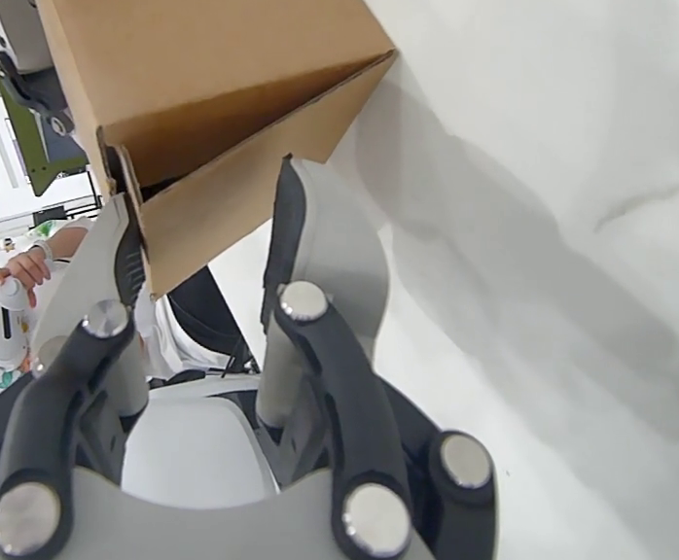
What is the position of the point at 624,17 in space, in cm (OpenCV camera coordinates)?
(4.5, -4.0, 7.4)

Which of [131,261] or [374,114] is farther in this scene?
[374,114]

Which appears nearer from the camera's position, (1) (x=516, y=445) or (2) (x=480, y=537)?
(2) (x=480, y=537)

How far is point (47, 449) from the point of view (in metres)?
0.06

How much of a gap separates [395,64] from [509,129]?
3.8cm

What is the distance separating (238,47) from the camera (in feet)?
0.33

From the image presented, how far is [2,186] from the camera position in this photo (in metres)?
4.93

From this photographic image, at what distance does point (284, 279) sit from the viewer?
0.318ft

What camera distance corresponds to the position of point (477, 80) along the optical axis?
0.335 feet

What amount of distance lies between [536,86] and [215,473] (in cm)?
48.3

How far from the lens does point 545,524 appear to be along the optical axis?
145 mm

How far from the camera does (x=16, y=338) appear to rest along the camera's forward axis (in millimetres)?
815

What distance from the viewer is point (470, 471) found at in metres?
0.08

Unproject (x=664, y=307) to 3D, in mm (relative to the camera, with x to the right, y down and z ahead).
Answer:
(55, 4, 91)

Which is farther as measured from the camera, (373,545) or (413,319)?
(413,319)

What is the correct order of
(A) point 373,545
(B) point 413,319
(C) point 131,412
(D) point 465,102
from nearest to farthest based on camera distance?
(A) point 373,545
(C) point 131,412
(D) point 465,102
(B) point 413,319

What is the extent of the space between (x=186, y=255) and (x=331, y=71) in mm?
68

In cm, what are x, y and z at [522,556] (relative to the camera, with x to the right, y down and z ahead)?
(5.3, 8.1, 16.0)

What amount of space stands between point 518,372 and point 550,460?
2.3 cm

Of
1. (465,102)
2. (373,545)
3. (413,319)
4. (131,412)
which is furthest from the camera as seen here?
(413,319)

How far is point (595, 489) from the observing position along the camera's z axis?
0.12 metres

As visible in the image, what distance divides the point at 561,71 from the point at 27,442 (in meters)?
0.11

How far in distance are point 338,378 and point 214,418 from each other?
49.0cm
